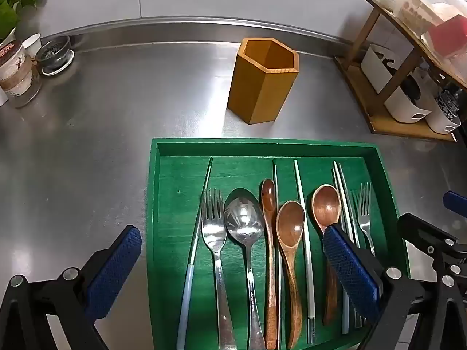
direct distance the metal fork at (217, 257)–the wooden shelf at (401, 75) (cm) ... 39
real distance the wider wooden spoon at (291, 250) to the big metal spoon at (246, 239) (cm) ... 5
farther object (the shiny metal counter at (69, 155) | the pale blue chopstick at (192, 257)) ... shiny metal counter
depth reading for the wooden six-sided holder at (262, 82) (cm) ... 25
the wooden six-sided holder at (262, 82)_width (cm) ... 8
